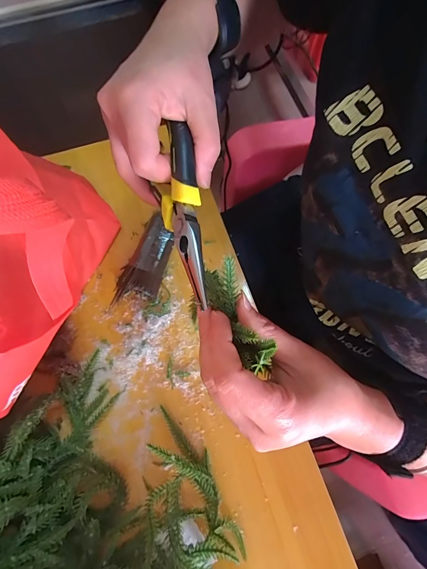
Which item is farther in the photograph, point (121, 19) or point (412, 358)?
point (121, 19)

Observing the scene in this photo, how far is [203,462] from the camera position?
0.301m

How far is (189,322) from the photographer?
1.149ft

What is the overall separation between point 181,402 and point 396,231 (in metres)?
0.252

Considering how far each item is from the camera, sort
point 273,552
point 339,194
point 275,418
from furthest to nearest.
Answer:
point 273,552 → point 339,194 → point 275,418

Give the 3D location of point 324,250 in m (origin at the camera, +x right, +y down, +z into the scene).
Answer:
(0.091, -0.027, 0.250)

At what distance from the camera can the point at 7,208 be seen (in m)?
0.119

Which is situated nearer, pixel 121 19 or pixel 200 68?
pixel 200 68

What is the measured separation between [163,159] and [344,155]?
0.122m

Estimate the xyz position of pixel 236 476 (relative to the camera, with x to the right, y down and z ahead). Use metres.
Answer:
(0.023, 0.188, 0.301)

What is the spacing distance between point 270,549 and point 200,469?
0.097 m

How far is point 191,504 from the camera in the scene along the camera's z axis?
29.8cm

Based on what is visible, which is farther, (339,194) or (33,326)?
(33,326)

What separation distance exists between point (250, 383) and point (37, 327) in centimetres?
19.3

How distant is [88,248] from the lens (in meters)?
0.349

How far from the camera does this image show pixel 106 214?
0.369 m

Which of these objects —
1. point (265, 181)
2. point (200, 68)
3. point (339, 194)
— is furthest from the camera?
point (265, 181)

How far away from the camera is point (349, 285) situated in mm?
234

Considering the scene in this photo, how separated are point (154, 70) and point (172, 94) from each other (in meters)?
0.016

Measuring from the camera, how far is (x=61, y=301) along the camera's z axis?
22.8cm

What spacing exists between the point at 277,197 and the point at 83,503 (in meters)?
0.444

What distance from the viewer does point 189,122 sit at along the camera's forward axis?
198 mm

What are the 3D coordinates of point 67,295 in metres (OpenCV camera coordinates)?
(-0.111, 0.009, 0.233)
